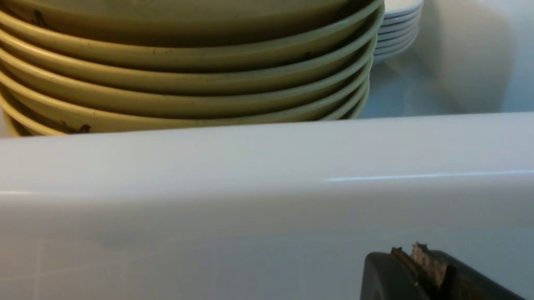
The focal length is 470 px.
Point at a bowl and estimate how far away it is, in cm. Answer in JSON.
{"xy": [176, 10], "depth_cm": 16.2}
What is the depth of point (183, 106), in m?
0.18
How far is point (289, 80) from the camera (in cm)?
19.1
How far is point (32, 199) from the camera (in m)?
0.12
